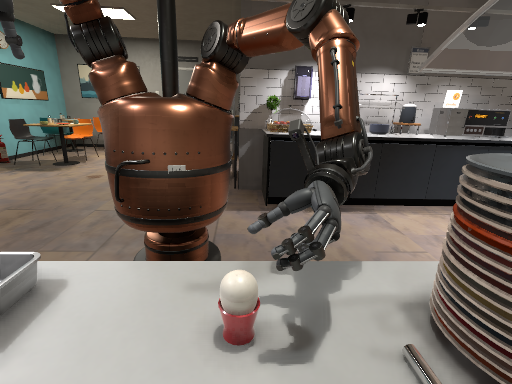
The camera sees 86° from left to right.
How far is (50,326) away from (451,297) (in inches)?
18.27

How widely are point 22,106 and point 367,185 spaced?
6849 mm

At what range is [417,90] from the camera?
12.099 feet

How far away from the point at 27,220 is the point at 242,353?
10.702 ft

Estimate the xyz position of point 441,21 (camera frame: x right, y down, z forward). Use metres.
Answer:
(2.324, -2.136, 3.464)

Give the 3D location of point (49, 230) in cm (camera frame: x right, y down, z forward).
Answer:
(-186.6, 34.8, 249.8)

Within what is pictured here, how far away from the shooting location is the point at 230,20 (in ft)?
17.130

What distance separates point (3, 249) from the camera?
2.152 meters

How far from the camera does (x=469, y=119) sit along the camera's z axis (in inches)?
133.65

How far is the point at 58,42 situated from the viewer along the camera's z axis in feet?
22.011

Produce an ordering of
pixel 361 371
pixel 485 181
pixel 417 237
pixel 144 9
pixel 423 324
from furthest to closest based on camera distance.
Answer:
pixel 144 9 → pixel 417 237 → pixel 423 324 → pixel 361 371 → pixel 485 181

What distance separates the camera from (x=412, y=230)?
275.3 centimetres

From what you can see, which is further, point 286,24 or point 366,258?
point 366,258

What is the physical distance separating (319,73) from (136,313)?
0.460 metres

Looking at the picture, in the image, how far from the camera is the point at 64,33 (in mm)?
6600

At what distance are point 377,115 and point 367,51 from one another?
819 millimetres

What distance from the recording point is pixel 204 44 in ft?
2.521

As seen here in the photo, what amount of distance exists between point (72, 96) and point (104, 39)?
793.2 cm

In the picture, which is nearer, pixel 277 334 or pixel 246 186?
pixel 277 334

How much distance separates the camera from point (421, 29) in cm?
348.4

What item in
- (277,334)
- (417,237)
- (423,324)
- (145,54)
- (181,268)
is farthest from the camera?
(145,54)

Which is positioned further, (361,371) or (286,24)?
(286,24)

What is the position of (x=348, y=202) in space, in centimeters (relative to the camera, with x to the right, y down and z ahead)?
(114.8, 13.0, 343.1)
